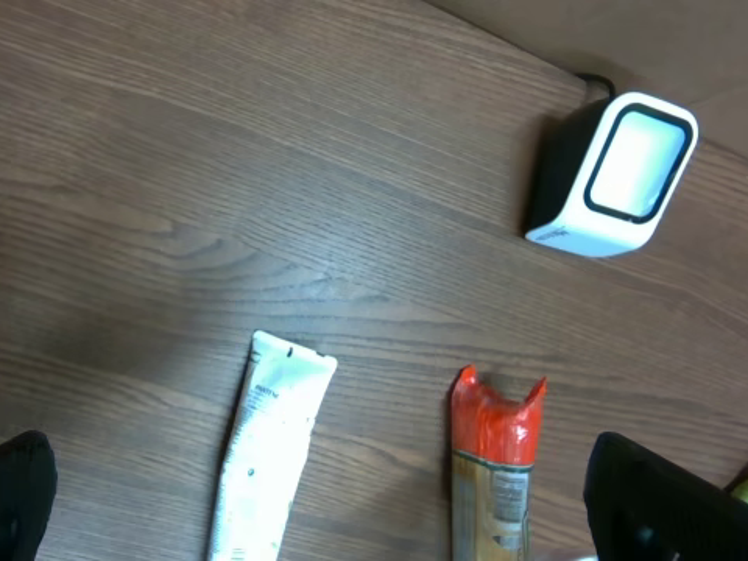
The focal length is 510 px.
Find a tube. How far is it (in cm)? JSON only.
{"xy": [287, 373], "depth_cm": 39.2}
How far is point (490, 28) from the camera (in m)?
0.445
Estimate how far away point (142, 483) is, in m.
0.383
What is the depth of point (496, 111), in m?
0.450
